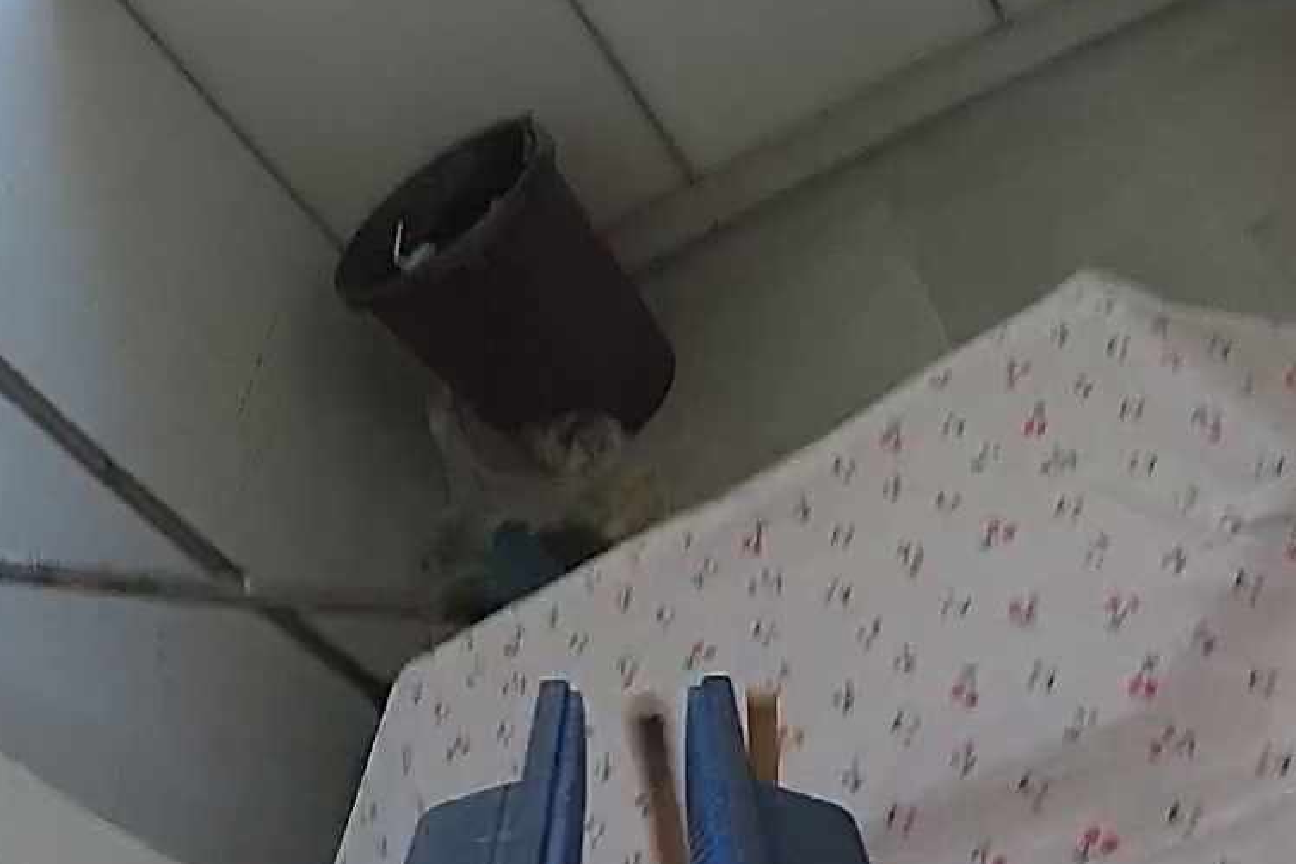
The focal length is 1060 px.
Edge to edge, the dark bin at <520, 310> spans 21.1 centimeters.
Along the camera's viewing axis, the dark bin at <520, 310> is 96.9 centimeters out.
